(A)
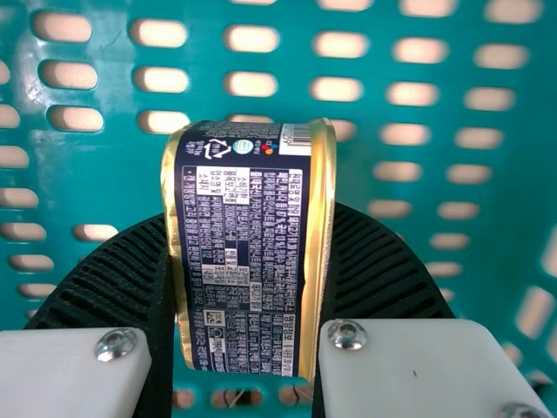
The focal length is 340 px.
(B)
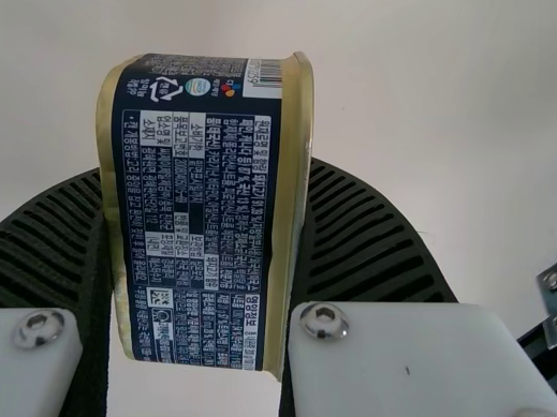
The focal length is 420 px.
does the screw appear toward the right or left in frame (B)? Left
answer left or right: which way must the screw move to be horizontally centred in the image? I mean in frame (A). Right
